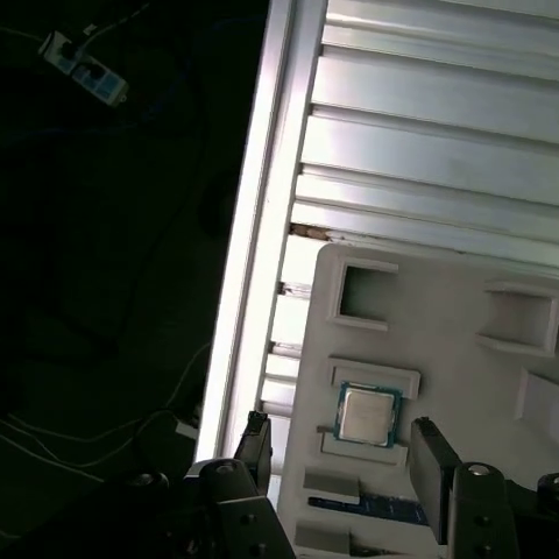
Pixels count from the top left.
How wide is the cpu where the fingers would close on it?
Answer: Close to 37 millimeters.
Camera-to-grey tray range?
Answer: The depth is 295 millimeters.
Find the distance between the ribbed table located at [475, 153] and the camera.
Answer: The ribbed table sits about 300 millimeters away.
